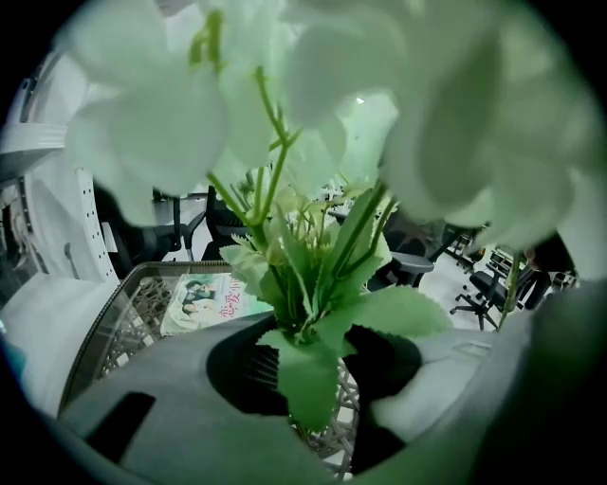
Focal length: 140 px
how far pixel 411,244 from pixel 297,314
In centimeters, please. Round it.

88 cm

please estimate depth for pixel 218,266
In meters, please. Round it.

0.35 m

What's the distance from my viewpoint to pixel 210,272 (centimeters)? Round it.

32 cm

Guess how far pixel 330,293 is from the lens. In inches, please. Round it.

4 in

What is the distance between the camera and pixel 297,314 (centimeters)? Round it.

10 cm

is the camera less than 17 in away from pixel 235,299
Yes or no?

yes

